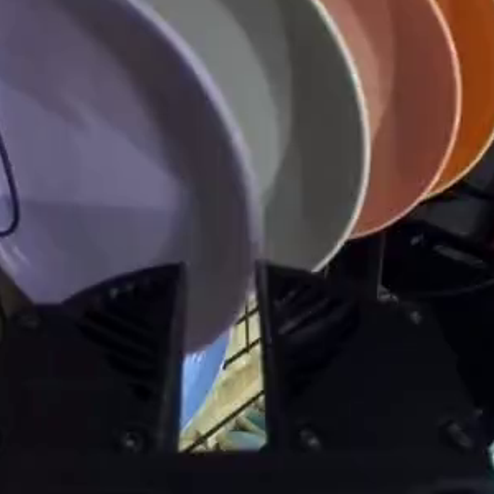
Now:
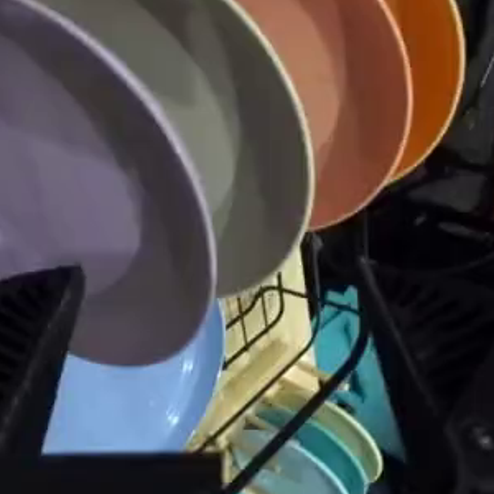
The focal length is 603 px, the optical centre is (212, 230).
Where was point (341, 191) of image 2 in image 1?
[373, 204]
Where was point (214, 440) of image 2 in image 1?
[205, 439]
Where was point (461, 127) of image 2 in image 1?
hidden
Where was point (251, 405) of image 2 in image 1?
[245, 408]
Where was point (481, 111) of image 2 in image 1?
hidden
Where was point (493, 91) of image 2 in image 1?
out of view
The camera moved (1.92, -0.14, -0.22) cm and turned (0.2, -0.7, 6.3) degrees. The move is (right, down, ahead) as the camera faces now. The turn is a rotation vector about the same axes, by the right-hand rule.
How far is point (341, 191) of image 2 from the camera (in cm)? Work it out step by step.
In image 1: (373, 204)
Lens distortion: small
Without the rotation = (373, 204) rotated by (-0.2, 0.7, -6.3) degrees = (377, 188)
Disparity in x = 377 - 341 = 36 px
Pixels from centre = 377 - 212 = 165 px
Depth = (focal length * move right - pixels from centre * move ahead) / disparity = (603 * 1.92 - 165 * (-0.22)) / 36 = (1157.76 - (-36.3)) / 36 = 1194.06 / 36 = 33.2 cm
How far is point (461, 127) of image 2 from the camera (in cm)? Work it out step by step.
In image 1: hidden, so can't triangulate
Depth ≈ 280.8 cm
